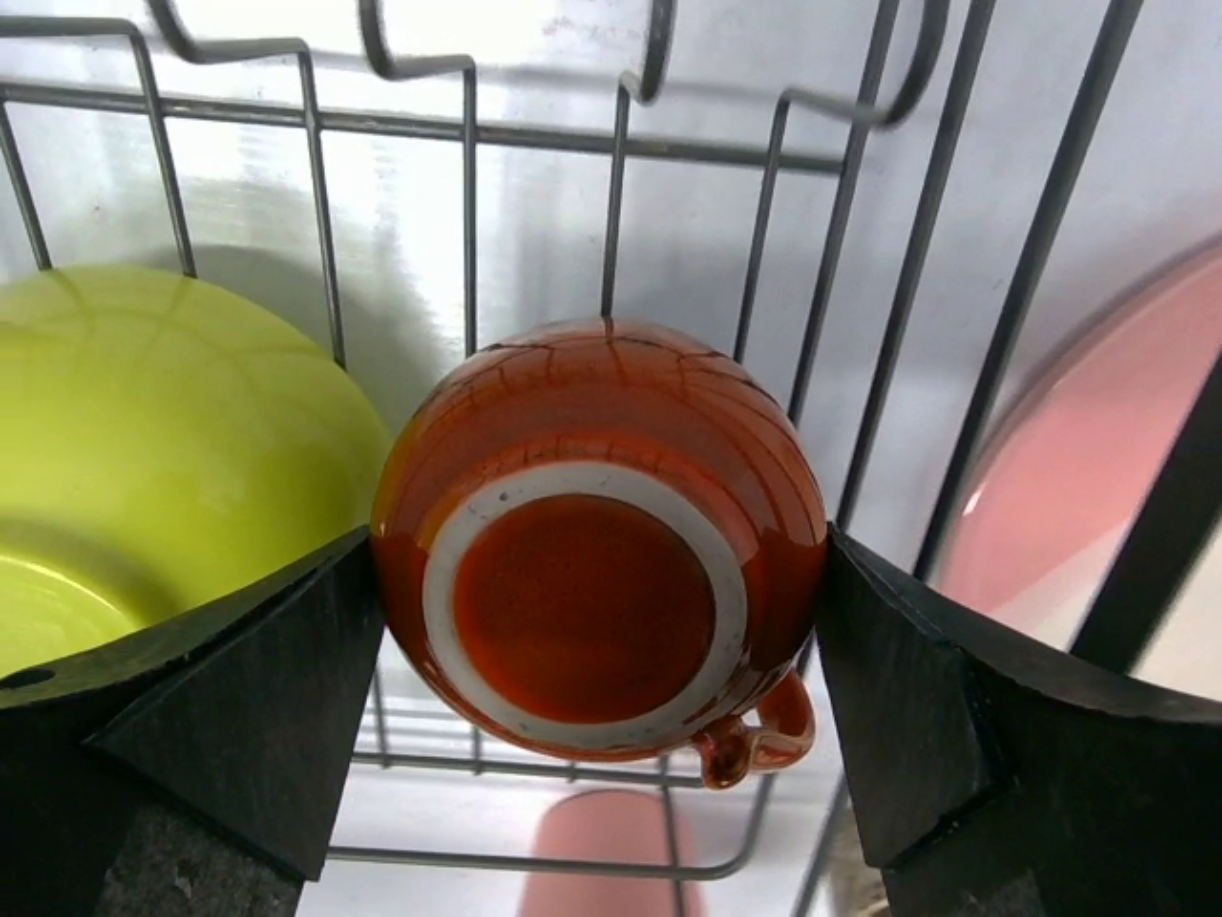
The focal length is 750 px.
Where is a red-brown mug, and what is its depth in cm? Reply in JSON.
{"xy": [600, 524], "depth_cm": 11.2}
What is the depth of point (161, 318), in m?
0.151
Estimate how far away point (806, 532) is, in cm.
12.4
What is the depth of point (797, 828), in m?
0.291
